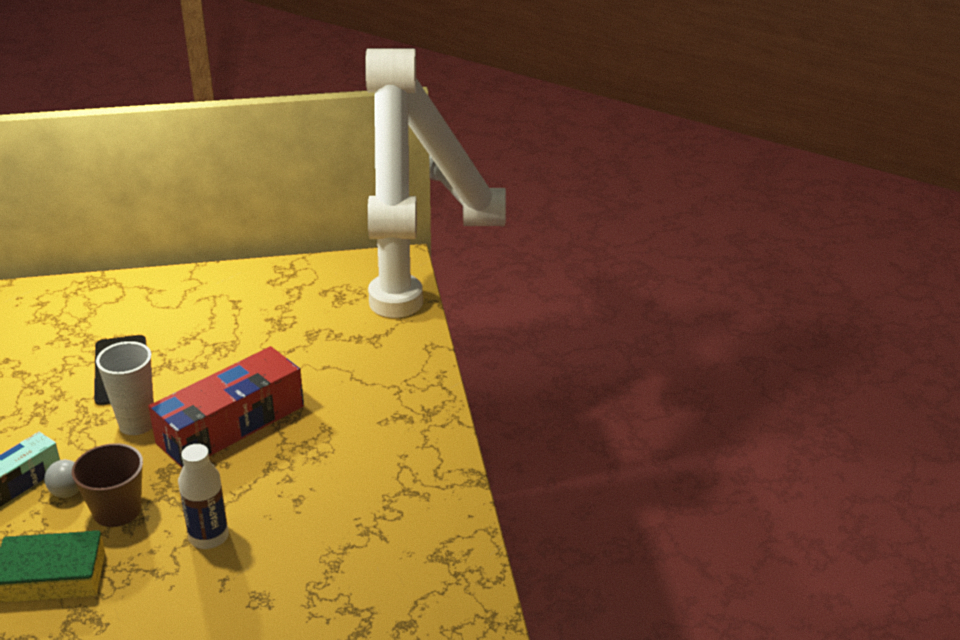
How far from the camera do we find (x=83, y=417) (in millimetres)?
1723

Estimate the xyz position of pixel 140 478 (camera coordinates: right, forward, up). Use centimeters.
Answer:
(-42.0, 153.6, -19.6)

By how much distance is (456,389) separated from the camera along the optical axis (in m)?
1.779

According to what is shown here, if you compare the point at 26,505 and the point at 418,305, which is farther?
the point at 418,305

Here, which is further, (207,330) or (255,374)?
(207,330)

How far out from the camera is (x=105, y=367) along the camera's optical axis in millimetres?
1664

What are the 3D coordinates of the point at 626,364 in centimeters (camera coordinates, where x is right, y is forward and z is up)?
(34.0, 288.2, -10.3)

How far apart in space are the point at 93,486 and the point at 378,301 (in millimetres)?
533

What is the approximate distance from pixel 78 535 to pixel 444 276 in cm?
177.5

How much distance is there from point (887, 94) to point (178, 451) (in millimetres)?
2592

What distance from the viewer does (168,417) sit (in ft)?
5.307

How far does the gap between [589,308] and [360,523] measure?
1591 mm

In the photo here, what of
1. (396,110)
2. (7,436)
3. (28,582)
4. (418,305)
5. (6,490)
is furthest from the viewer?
(418,305)

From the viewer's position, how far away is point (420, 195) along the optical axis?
6.810ft

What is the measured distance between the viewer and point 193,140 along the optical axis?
194.9 cm

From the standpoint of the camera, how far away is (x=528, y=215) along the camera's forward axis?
11.261ft

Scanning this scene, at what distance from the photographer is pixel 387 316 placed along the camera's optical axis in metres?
1.918
